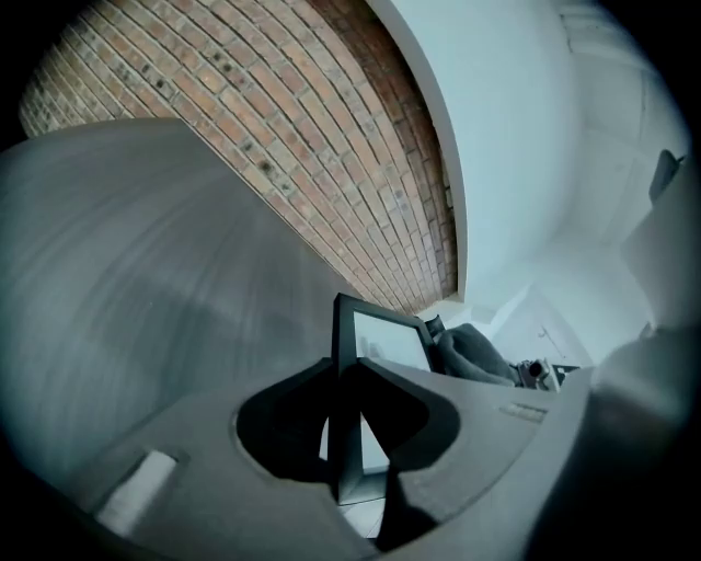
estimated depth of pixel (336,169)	0.531 meters.
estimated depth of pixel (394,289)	1.107 meters.
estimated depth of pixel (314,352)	0.365 meters.
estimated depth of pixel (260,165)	0.454 meters.
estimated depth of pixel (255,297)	0.296 meters.
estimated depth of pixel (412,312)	1.419 meters.
